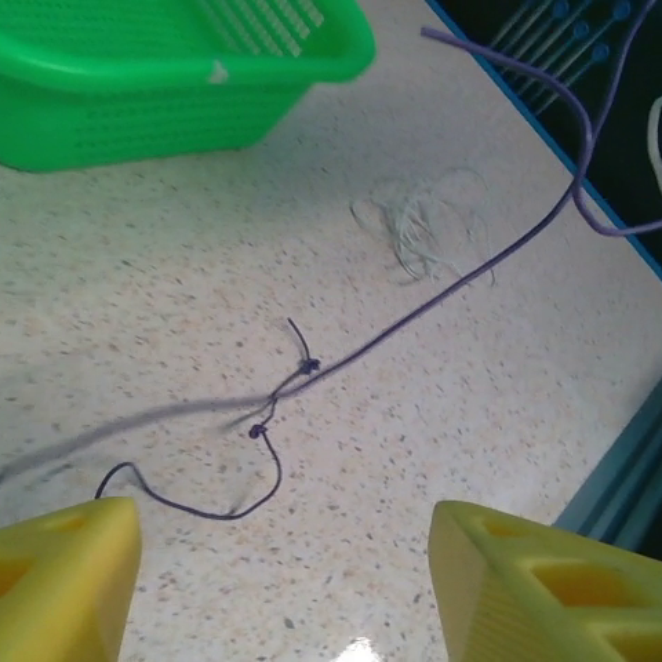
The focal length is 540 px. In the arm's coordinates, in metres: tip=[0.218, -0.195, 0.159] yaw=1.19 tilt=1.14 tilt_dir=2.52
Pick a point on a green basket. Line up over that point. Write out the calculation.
Green basket: pixel (51, 83)
Going straight down, the gripper lands at: (104, 616)
Error right in the picture ≈ -0.071 m
Error up in the picture ≈ 0.162 m
Picture right, in the arm's axes = (cos(yaw), sin(yaw)) = (cos(1.19), sin(1.19)) = (0.372, 0.928)
Picture up, in the arm's axes = (-sin(yaw), cos(yaw)) = (-0.928, 0.372)
Move = error right × picture right + error up × picture up = -0.071 × (0.372, 0.928) + 0.162 × (-0.928, 0.372) = (-0.177, -0.006) m
Target = tip + move = (0.218, -0.195) + (-0.177, -0.006) = (0.041, -0.201) m
Length of the move = √((-0.177)² + (-0.006)²) = 0.177 m
Lined up to begin with (within 0.02 m)? 0.177 ≥ 0.02, so no
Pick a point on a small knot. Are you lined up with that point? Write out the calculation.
Small knot: pixel (309, 366)
Going straight down, the gripper lands at: (104, 616)
Error right in the picture ≈ 0.090 m
Error up in the picture ≈ 0.133 m
Picture right, in the arm's axes = (cos(yaw), sin(yaw)) = (cos(1.19), sin(1.19)) = (0.372, 0.928)
Picture up, in the arm's axes = (-sin(yaw), cos(yaw)) = (-0.928, 0.372)
Move = error right × picture right + error up × picture up = 0.090 × (0.372, 0.928) + 0.133 × (-0.928, 0.372) = (-0.090, 0.133) m
Target = tip + move = (0.218, -0.195) + (-0.090, 0.133) = (0.128, -0.062) m
Length of the move = √((-0.090)² + 0.133²) = 0.161 m
Lined up (within 0.02 m)? 0.161 ≥ 0.02, so no
